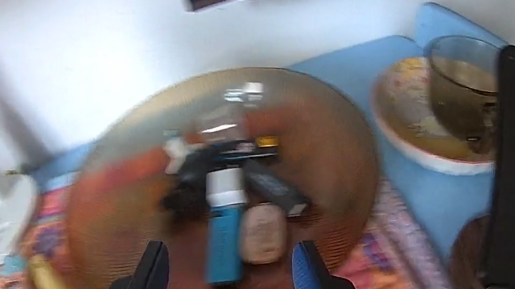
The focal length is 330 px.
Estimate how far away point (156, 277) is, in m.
0.10
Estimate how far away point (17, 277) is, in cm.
29.8
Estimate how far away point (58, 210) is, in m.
0.38
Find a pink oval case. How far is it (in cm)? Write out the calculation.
Location: (265, 224)
Opposite edges: (240, 234), (287, 234)
Apparent size = 287 - 240 = 47 px
True size ≈ 4.0 cm
Depth = focal length × true size / apparent size = 330 × 4.0 / 47 = 28.1 cm
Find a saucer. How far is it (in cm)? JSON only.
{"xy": [408, 115], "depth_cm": 33.8}
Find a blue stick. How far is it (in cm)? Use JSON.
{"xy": [224, 241], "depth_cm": 27.8}
